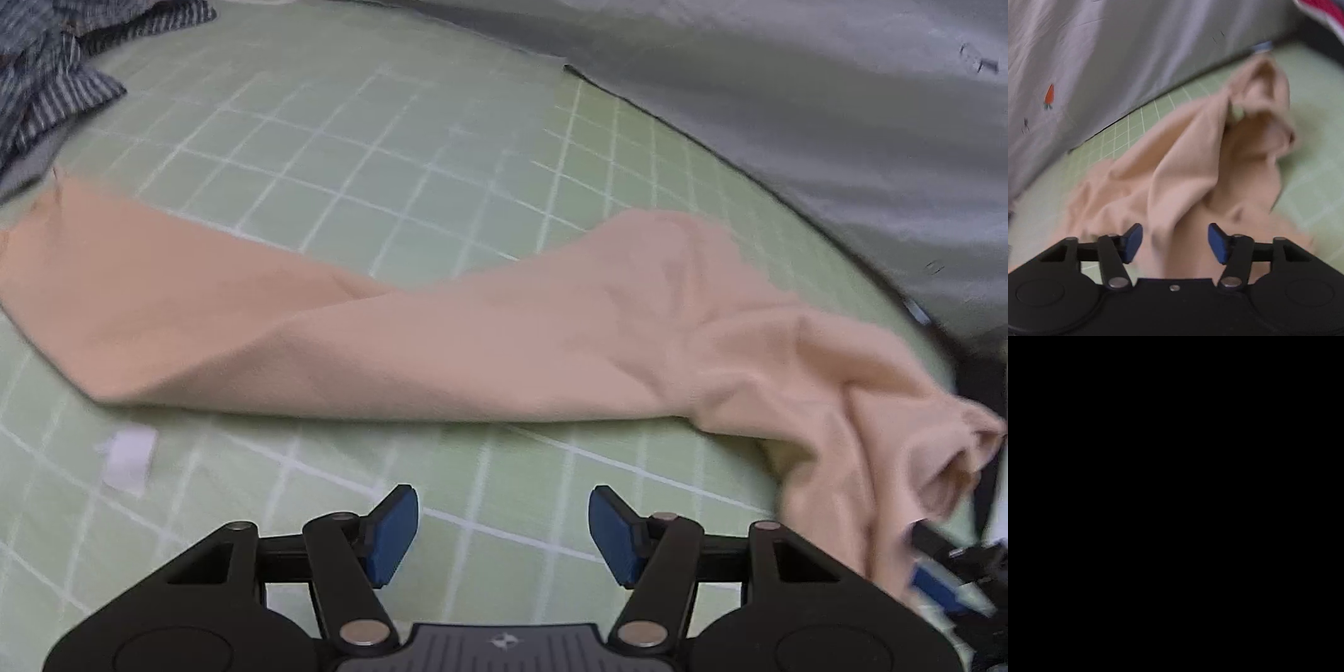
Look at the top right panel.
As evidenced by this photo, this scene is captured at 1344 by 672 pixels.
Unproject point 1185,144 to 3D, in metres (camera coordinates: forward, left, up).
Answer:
(0.202, -0.010, 0.024)

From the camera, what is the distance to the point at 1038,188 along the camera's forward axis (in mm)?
494

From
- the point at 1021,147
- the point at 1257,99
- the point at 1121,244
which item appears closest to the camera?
the point at 1121,244

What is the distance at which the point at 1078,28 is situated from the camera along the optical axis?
0.980 ft

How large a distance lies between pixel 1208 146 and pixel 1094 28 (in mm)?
364

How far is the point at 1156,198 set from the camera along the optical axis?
0.648 feet

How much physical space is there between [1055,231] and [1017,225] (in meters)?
0.278

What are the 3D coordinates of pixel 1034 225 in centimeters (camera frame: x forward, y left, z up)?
(38.7, 37.3, -14.5)

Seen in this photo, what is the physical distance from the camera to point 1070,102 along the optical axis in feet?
1.378

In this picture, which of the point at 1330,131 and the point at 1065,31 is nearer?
the point at 1330,131

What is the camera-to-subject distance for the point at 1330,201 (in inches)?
6.40

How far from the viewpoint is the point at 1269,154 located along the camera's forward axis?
218mm

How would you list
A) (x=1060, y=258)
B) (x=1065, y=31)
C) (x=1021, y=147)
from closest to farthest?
(x=1060, y=258), (x=1065, y=31), (x=1021, y=147)

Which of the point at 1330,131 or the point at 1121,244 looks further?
the point at 1330,131

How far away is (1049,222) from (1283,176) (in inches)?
18.16

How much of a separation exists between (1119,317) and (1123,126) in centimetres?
45.0

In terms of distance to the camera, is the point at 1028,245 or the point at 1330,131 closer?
the point at 1330,131

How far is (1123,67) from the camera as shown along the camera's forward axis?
1.290 ft

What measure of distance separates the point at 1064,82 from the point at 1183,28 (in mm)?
307

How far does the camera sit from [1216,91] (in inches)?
14.77

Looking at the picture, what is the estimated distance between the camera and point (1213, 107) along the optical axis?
204 millimetres

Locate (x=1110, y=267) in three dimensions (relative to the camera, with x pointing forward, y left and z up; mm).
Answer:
(61, 24, -36)

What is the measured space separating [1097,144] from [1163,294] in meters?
0.466
